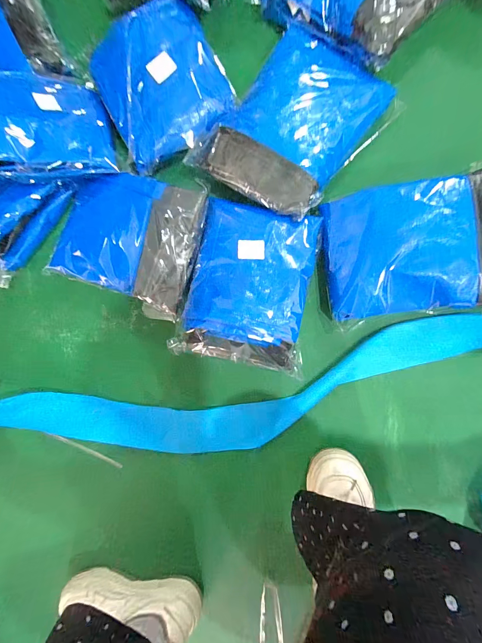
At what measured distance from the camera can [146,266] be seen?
0.47 meters

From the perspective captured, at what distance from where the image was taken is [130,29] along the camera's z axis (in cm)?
45.5

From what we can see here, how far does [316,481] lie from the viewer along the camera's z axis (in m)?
0.46

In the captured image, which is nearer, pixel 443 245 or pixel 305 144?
pixel 443 245

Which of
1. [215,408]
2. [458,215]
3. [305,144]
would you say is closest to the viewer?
[458,215]

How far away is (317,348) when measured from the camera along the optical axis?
50.2 centimetres

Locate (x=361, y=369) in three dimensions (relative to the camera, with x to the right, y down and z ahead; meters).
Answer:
(0.200, 0.081, 0.486)

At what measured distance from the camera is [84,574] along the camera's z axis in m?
0.50

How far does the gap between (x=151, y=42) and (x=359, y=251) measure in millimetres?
458

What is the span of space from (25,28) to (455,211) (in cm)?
75.4

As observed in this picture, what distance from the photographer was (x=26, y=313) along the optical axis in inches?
23.05

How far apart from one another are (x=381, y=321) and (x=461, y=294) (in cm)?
10.5

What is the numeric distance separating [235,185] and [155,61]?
230mm

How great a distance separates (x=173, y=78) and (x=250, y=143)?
17.6 cm

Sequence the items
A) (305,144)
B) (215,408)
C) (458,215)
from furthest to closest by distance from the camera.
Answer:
(215,408) → (305,144) → (458,215)

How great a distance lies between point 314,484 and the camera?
465 mm

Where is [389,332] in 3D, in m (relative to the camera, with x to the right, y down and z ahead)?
(0.239, 0.019, 0.472)

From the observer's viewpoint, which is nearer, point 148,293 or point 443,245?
point 443,245

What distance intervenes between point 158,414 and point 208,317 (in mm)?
230

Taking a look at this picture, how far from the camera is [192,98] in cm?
48.1

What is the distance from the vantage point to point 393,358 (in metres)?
0.48

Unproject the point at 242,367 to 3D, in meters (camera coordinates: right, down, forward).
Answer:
(0.002, 0.083, 0.516)

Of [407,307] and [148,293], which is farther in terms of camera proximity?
[148,293]
